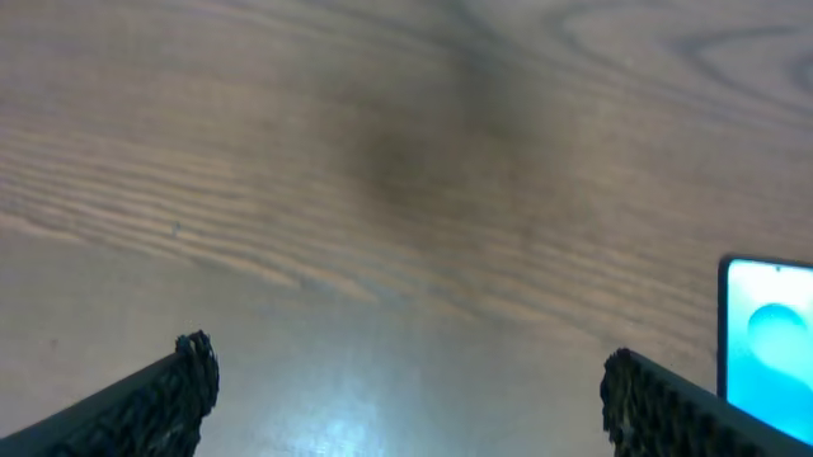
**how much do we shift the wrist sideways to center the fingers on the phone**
Right: 25.7cm

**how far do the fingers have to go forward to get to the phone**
17.6cm

